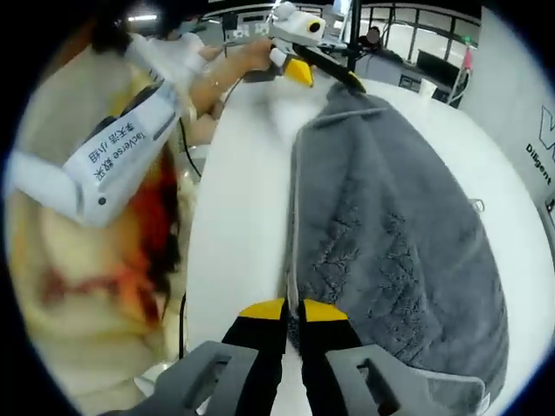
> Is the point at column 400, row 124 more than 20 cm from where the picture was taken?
Yep.
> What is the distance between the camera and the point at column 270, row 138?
26.5 cm.
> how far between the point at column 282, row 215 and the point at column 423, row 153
27.2 cm.
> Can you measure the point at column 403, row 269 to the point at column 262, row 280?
12.5 cm.
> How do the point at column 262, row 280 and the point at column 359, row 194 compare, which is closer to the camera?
The point at column 262, row 280.
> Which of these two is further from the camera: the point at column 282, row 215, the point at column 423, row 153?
The point at column 423, row 153.
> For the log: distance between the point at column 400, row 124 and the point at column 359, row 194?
24.8 cm.
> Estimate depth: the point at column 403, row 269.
12.9 cm.
